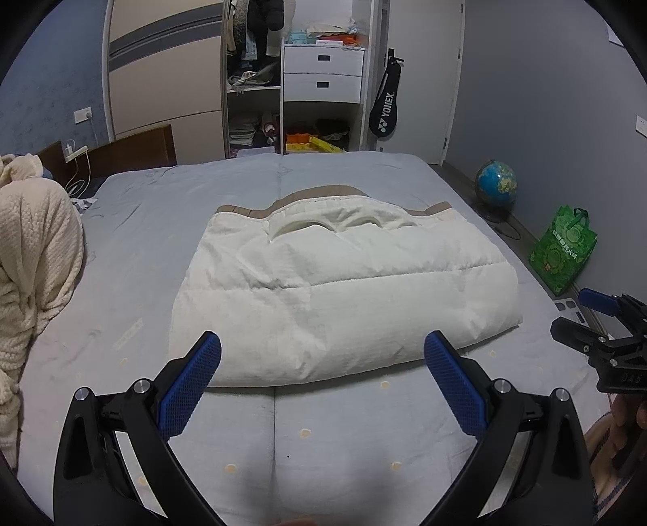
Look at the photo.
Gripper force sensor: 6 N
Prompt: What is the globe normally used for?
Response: Showing world geography

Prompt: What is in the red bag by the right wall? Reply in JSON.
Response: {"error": "The bag by the right wall is green, not red, and its contents can't be seen."}

Prompt: From where the camera stands, is the point at x=340, y=291 or the grey-blue bed at x=162, y=211 closer?
Response: the point at x=340, y=291

Prompt: Quick one: depth of the spot at x=415, y=402?
Response: approximately 277mm

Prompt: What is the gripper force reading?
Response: The gripper force sensor reads 6 N.

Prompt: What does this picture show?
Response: A folded white padded item with a brown edge lies on a bed in front of black gripper jaws with blue pads, with an open wardrobe and a door behind.

Prompt: how far between the point at x=340, y=291 and the grey-blue bed at x=162, y=211
Response: approximately 652mm

Prompt: Compared with the spot at x=205, y=121, is the spot at x=248, y=431 closer to the camera? (yes/no)
Response: yes

